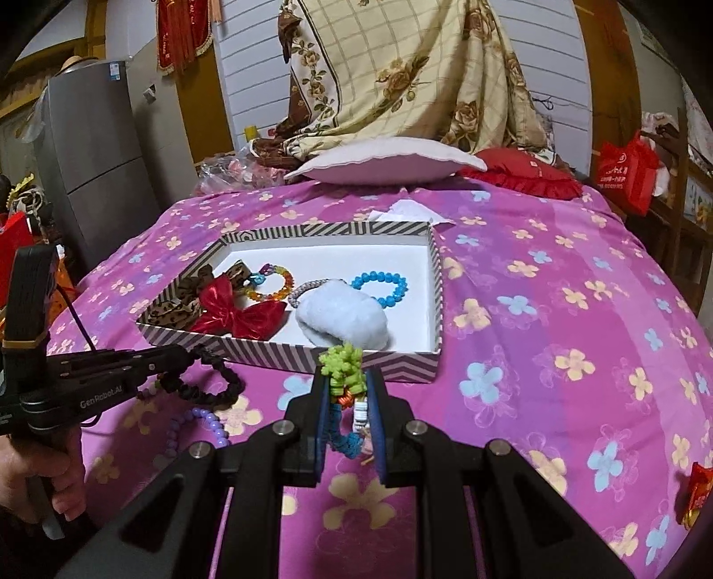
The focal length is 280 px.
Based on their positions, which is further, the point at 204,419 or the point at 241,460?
the point at 204,419

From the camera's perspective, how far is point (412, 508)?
124 millimetres

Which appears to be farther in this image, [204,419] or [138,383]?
[204,419]

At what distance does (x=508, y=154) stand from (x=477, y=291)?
1.903ft

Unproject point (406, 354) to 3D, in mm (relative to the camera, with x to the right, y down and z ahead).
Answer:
(42, 33, 176)

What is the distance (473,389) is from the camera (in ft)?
0.599

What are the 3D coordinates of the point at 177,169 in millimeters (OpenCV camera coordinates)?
(-1070, -868, 1359)

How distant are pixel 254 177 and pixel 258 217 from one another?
479 mm

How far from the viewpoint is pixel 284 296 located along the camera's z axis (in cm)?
30.6

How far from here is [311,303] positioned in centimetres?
22.7

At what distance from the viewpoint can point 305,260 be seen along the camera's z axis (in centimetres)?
36.5

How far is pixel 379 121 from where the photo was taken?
82.0cm

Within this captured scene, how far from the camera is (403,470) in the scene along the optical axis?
65 millimetres

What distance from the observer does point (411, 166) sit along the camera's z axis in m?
0.503

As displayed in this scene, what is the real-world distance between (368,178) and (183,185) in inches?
58.45

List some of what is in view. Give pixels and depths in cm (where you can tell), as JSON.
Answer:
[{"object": "black hair tie", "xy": [223, 388]}, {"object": "white fluffy band", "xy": [343, 316]}, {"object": "multicoloured bead bracelet", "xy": [288, 283]}, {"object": "striped shallow box", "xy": [401, 362], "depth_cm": 18.2}, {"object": "red bow", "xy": [236, 312], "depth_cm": 26.7}, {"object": "red pillow", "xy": [526, 176], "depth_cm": 48.7}]

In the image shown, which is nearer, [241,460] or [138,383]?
[241,460]

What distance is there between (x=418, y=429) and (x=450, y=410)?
0.117 metres
